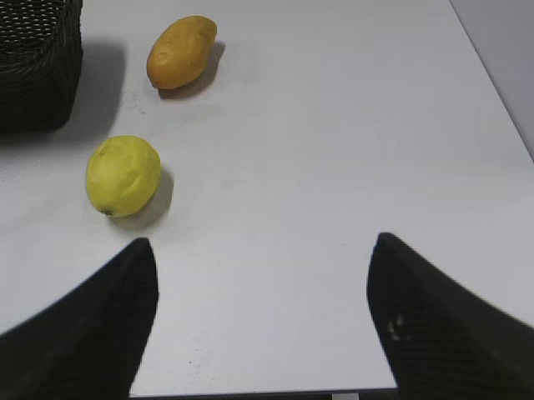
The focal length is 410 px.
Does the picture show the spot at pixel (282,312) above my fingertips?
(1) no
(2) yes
1

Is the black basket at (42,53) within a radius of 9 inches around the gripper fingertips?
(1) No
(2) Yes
1

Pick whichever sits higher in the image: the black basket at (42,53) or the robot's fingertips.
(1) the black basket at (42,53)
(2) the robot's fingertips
1

